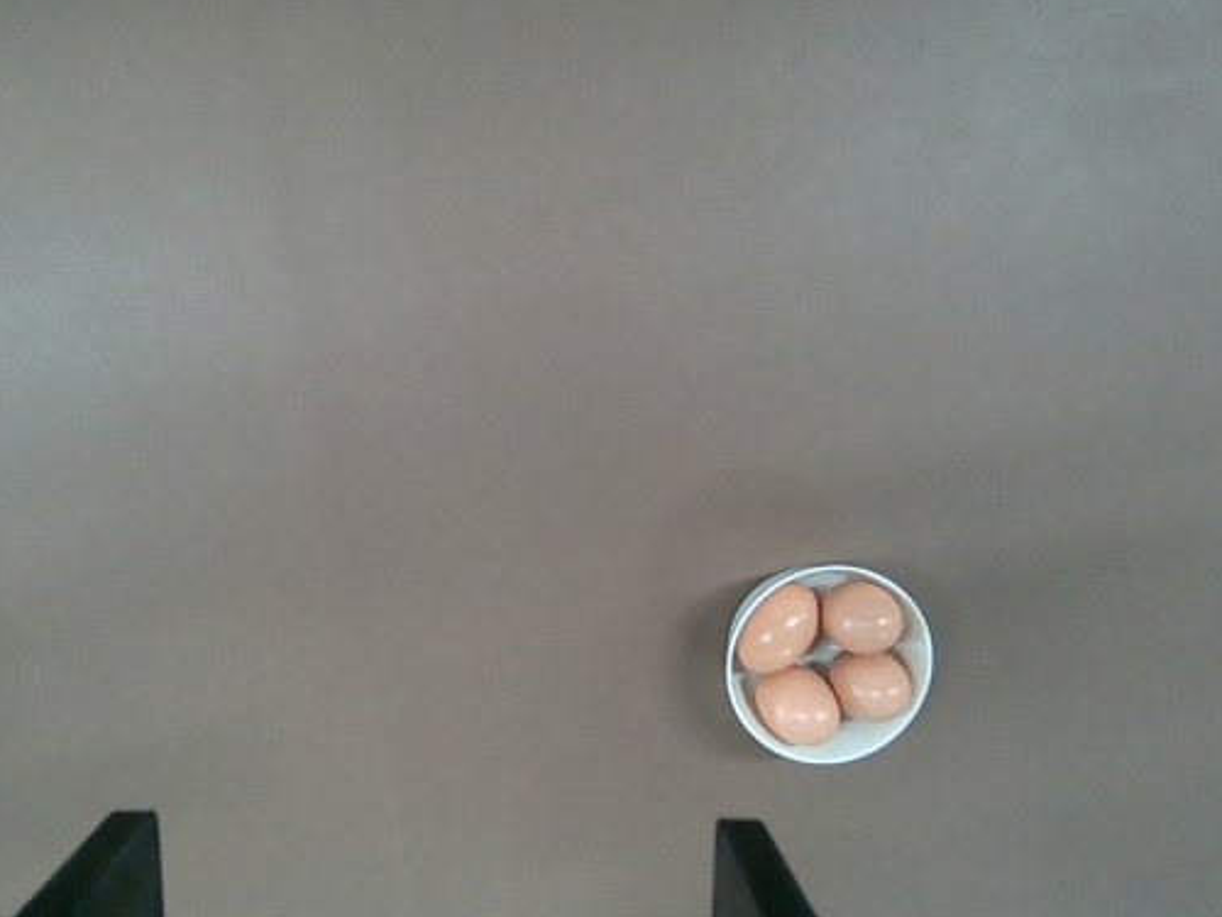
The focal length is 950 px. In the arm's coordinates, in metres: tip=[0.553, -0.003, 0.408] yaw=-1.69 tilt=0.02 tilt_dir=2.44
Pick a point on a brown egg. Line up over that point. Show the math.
Brown egg: pixel (873, 685)
Going straight down, the gripper lands at: (489, 502)
Offset right in the image ≈ 0.219 m
Offset up in the image ≈ -0.103 m
Image right, in the arm's axes = (cos(yaw), sin(yaw)) = (cos(-1.69), sin(-1.69)) = (-0.119, -0.993)
Image up, in the arm's axes = (-sin(yaw), cos(yaw)) = (0.993, -0.119)
Move = offset right * image right + offset up * image up = 0.219 * (-0.119, -0.993) + (-0.103) * (0.993, -0.119) = (-0.128, -0.205) m
New position = tip + move = (0.553, -0.003) + (-0.128, -0.205) = (0.425, -0.208) m
Length of the move = sqrt((-0.128)^2 + (-0.205)^2) = 0.242 m
Lined up before the move (within 0.02 m)? 0.242 >= 0.02, so no
